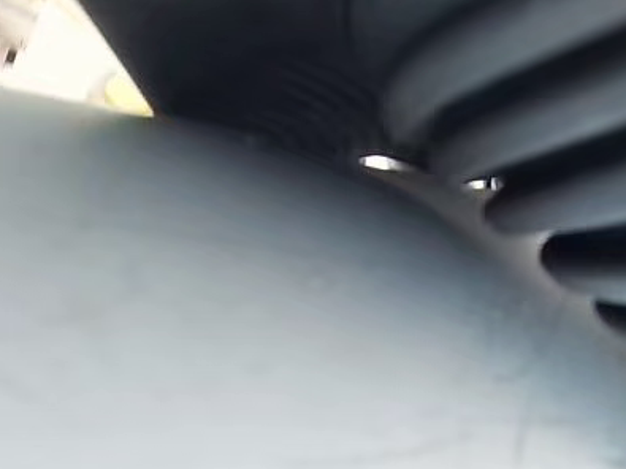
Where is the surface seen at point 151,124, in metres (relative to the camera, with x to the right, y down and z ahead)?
(-0.023, -0.015, 0.077)

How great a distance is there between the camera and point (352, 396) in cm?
6.2

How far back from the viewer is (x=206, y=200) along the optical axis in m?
0.073

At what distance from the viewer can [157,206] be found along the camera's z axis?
0.235 feet

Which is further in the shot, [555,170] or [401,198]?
[401,198]

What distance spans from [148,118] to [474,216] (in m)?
0.052

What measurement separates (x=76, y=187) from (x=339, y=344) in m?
0.040

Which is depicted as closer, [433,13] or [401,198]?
[433,13]

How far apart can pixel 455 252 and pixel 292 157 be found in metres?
0.029

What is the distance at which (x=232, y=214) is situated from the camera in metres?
0.072

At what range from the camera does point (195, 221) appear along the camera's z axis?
0.234ft

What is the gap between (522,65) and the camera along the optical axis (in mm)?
43

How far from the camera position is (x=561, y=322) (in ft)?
0.220

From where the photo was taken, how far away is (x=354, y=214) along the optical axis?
0.072 metres

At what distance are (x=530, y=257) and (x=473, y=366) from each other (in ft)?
0.069

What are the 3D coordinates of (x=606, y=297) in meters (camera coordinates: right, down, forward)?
(0.039, 0.008, 0.058)

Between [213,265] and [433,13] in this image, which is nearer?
[433,13]

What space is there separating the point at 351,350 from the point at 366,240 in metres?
0.017

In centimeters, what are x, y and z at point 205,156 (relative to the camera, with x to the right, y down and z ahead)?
(-1.5, -1.1, 7.6)

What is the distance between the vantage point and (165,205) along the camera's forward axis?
7.2 cm

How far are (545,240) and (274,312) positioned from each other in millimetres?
41
